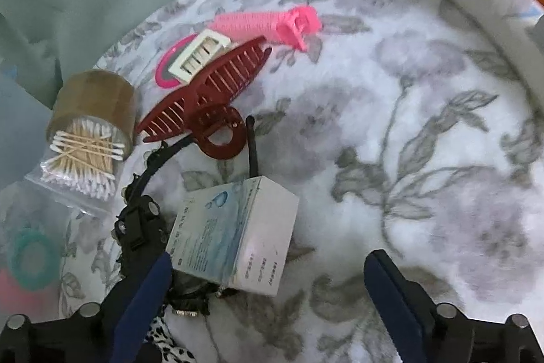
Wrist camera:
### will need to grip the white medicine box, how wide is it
about 0.045 m

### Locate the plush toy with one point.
I don't see the plush toy anywhere in the frame.

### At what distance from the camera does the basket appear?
This photo doesn't show any basket.

